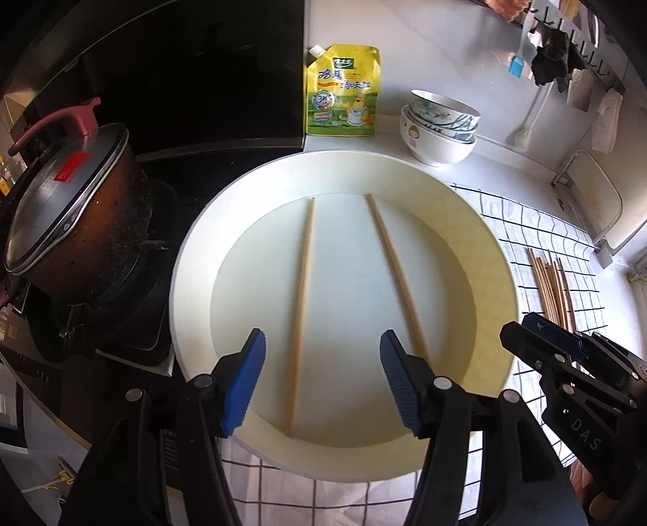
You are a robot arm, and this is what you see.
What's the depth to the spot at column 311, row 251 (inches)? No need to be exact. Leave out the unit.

10

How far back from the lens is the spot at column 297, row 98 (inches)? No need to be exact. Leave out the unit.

12

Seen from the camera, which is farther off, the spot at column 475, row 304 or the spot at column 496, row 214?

spot at column 496, row 214

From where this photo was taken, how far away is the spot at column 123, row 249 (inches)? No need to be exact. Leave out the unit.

7

